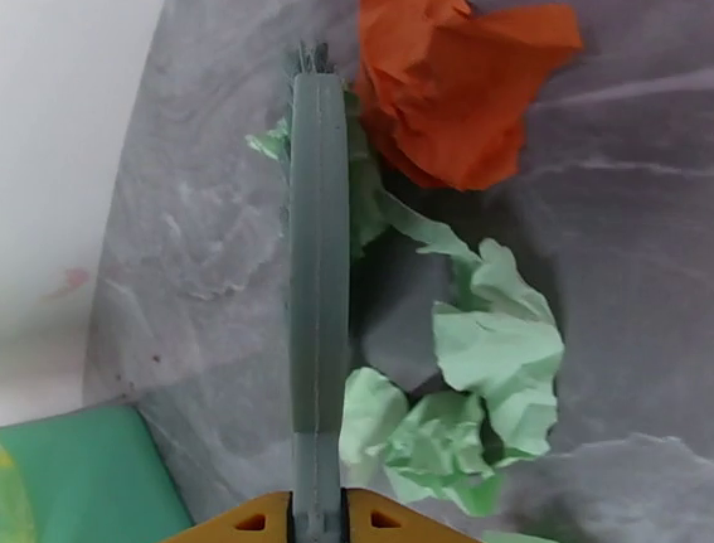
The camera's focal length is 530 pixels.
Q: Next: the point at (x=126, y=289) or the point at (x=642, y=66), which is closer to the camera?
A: Looks like the point at (x=642, y=66).
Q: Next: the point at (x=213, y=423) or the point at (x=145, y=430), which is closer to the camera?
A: Looks like the point at (x=213, y=423).
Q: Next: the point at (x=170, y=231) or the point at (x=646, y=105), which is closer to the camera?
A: Looks like the point at (x=646, y=105).
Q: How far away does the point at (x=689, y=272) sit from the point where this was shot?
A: It's about 108 mm away.
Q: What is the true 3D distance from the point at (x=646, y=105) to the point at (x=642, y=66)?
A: They're about 9 mm apart.
